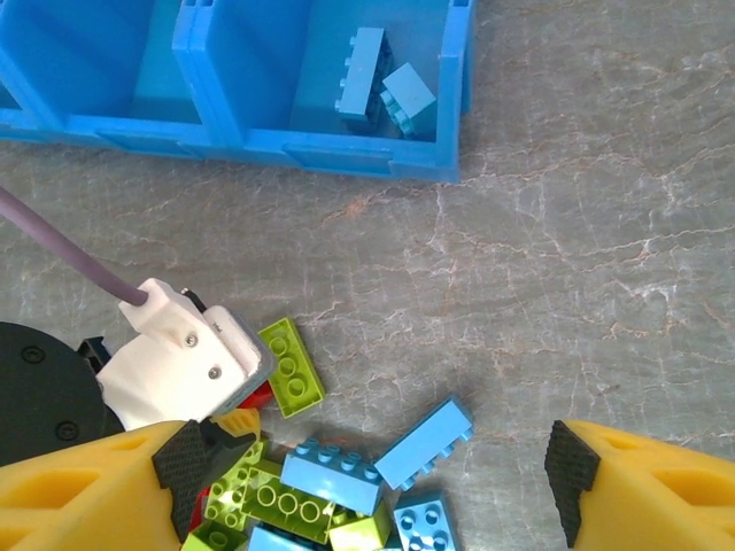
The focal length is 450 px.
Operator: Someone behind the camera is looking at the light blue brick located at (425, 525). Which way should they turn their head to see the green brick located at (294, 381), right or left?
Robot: Left
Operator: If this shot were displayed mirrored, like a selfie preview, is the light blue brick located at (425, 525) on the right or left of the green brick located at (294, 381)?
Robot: Left
